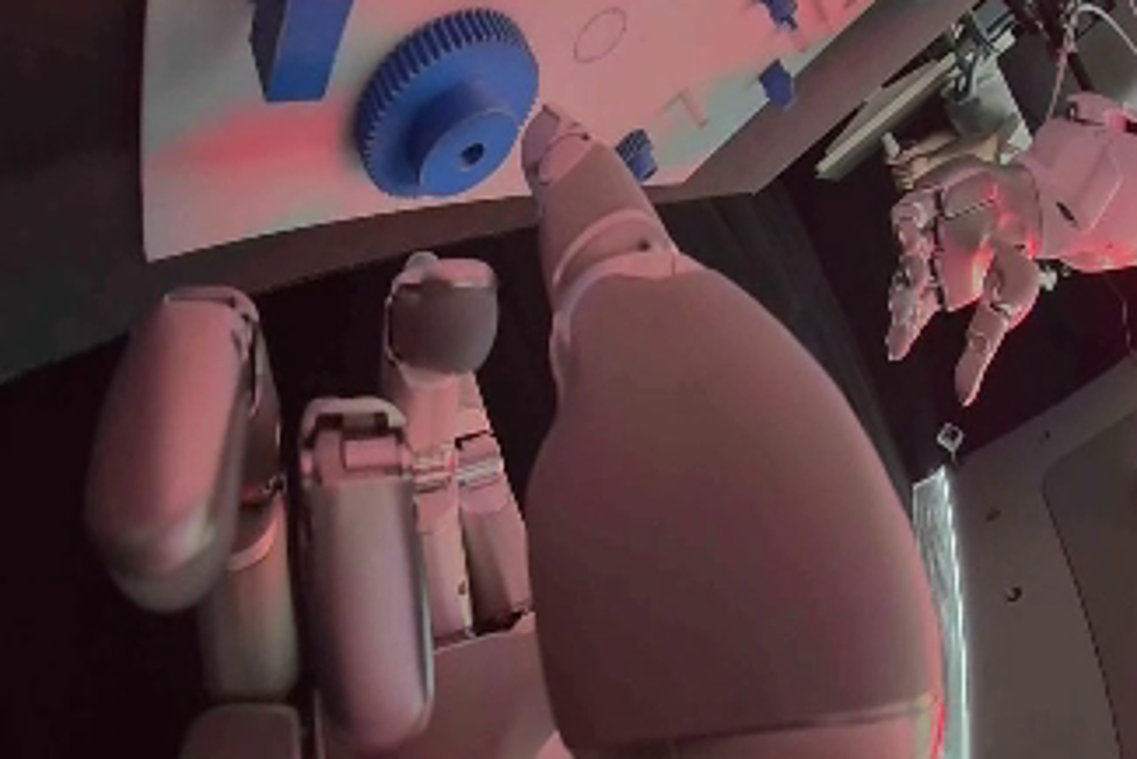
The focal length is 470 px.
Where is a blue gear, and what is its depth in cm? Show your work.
Position in the image: (453, 99)
Endpoints: (373, 181), (519, 35)
Size in pixels = √((519 - 373)² + (181 - 35)²) = 206 px
Real size ≈ 5.6 cm
Depth = focal length × real size / size in pixels = 470 × 5.6 / 206 = 12.8 cm
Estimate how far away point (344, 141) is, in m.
0.13
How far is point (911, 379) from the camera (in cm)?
215.3
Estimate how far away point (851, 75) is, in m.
0.42
